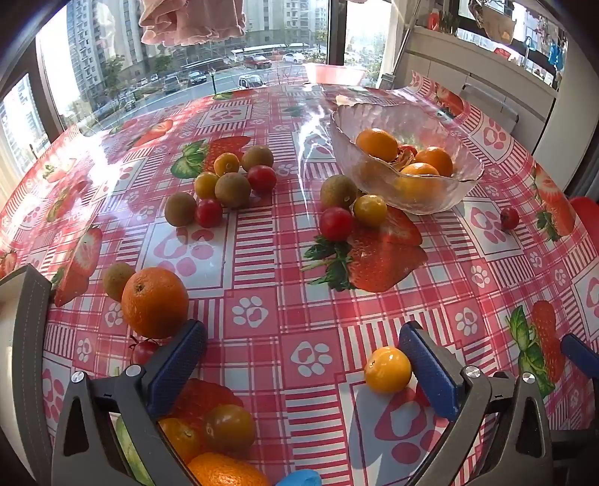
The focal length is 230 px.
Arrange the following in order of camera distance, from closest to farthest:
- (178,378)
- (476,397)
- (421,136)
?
(476,397), (178,378), (421,136)

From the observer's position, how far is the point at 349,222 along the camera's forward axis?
0.445ft

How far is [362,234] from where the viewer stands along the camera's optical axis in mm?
151

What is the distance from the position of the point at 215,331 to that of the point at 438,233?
0.165 metres

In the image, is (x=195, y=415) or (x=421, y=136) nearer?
(x=195, y=415)

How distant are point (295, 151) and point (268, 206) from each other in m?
0.080

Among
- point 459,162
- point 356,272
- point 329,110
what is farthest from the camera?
point 329,110

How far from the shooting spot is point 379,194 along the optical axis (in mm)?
148

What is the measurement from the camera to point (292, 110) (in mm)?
279

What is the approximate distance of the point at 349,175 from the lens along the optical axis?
0.160 meters

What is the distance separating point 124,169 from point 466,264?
0.372 m

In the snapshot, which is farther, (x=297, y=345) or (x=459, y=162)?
(x=459, y=162)

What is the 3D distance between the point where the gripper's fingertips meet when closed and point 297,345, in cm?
2.4

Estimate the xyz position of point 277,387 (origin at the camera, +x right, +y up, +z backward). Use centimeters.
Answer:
(-1.1, -6.3, -9.7)

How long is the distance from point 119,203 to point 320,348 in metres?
0.227

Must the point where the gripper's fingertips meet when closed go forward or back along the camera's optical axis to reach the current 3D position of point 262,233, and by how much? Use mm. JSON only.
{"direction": "forward", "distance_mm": 21}

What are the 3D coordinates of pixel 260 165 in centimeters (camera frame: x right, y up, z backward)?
(-3.1, 6.7, -16.3)

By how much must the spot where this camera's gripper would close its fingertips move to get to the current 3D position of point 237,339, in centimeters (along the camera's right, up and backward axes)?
(-3.3, -0.9, 1.9)

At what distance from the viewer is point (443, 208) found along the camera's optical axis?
0.140 m

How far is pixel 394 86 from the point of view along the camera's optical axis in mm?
1259

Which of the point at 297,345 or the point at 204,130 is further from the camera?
the point at 204,130

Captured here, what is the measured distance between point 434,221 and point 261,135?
198 millimetres

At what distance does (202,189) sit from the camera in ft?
0.516

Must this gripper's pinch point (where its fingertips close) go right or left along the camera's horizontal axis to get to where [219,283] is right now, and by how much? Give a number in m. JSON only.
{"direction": "left", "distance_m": 0.048}

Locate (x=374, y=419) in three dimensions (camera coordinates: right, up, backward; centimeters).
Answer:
(3.5, -7.9, -8.6)

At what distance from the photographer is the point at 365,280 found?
131 mm

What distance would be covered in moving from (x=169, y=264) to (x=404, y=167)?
0.619ft
